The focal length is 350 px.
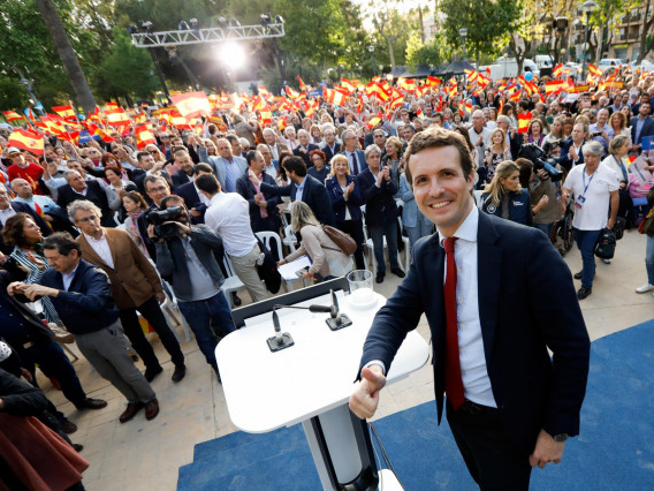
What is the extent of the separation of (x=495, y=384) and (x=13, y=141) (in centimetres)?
995

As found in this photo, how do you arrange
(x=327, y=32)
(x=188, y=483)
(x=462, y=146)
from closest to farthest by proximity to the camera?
1. (x=462, y=146)
2. (x=188, y=483)
3. (x=327, y=32)

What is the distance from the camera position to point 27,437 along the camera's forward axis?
2.38 m

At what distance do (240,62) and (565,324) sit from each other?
4460cm

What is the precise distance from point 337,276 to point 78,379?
10.4ft

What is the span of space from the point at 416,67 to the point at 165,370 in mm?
36691

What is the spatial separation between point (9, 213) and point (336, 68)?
1648 inches

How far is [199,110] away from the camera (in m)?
9.45

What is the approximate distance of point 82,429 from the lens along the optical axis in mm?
3780

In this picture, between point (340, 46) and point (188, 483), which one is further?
point (340, 46)

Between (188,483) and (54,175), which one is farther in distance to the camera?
(54,175)

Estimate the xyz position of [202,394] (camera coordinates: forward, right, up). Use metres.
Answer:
(3.90, -1.36, -1.63)

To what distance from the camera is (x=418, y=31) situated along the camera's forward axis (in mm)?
42369

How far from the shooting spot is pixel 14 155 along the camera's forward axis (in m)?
6.92

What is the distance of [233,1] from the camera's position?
37.2 meters

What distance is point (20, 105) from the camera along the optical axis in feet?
116

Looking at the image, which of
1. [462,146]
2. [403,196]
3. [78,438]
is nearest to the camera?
[462,146]

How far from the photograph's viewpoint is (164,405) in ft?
12.7

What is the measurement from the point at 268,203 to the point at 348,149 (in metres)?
1.88

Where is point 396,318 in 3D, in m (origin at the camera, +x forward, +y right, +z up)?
(1.63, 0.33, -0.34)

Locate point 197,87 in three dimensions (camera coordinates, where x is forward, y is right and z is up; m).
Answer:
(41.24, -14.88, 18.29)

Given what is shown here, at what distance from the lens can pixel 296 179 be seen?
15.3 ft

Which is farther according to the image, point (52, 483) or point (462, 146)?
point (52, 483)
